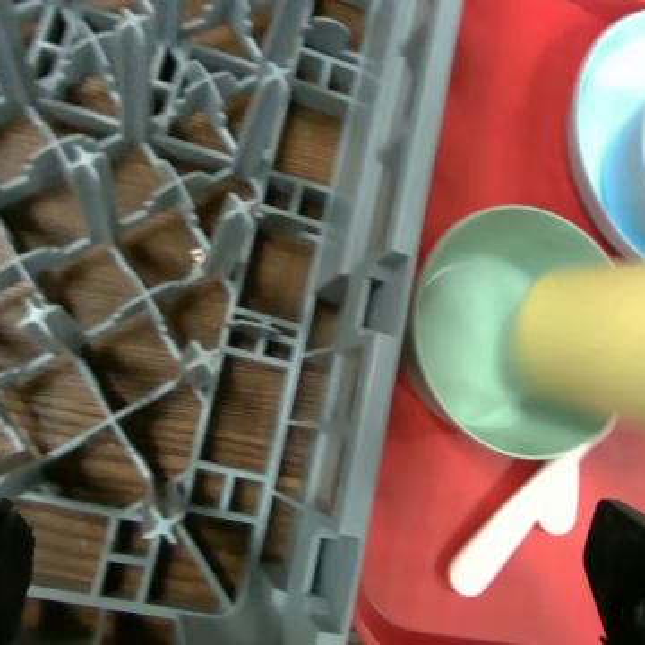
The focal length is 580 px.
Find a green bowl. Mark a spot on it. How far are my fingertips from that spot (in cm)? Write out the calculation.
Where the fingertips would meet: at (303, 530), depth: about 9.5 cm
Green bowl: at (513, 242), depth: about 30.3 cm
Ahead = object depth - fingertip depth = 30.3 - 9.5 = 20.8 cm
Right of the fingertips: about 10.8 cm
Down from the fingertips: about -7.6 cm
Distance = sqrt(ahead^2 + right^2 + down^2) = sqrt(20.8^2 + 10.8^2 + (-7.6)^2) = 24.6 cm
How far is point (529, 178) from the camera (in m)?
0.340
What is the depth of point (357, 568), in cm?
18.2
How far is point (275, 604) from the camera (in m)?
0.215
